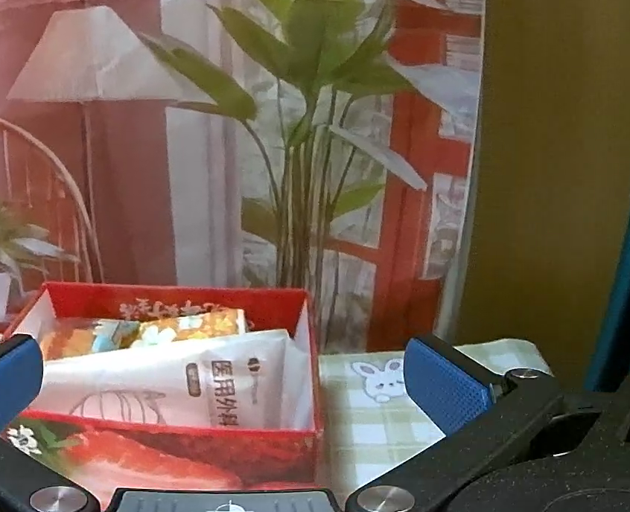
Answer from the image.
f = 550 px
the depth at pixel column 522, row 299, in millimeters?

The camera is 803 mm from pixel column 522, row 299.

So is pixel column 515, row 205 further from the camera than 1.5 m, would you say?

No

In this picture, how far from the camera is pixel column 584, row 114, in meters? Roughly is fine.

Looks like 0.68 m.

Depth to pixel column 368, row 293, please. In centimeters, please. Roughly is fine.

It's about 80 cm away.

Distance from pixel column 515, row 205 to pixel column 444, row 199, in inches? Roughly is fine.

About 5 in apart.

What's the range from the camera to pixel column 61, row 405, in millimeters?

Maybe 417 mm.

